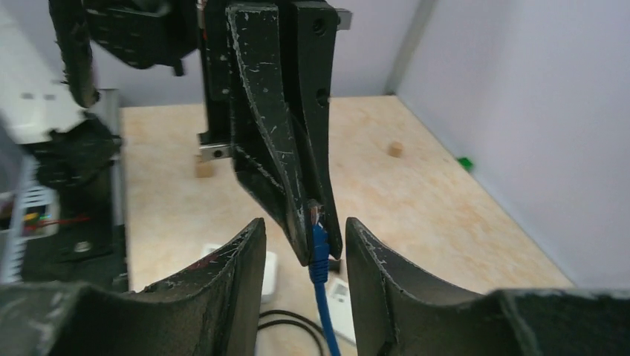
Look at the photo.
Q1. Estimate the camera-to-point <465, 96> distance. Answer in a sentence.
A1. It's roughly 76.4 centimeters from the lens.

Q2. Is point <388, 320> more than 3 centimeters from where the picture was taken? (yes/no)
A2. Yes

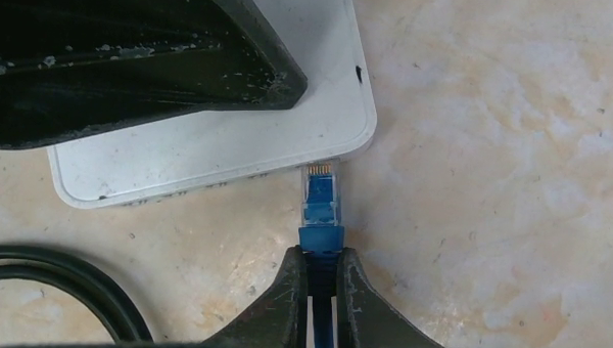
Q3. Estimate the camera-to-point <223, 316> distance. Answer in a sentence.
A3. It's roughly 15.6 centimeters from the lens.

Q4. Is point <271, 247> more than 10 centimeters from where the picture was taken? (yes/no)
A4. Yes

